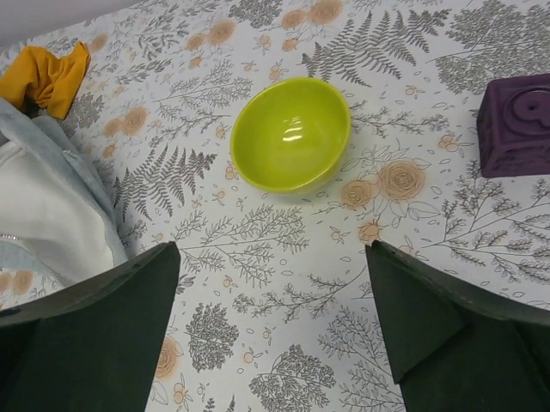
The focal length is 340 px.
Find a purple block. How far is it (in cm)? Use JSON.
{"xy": [514, 111], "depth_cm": 22.9}
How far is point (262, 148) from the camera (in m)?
0.332
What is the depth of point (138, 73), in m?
0.497
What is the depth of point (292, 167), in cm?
32.7
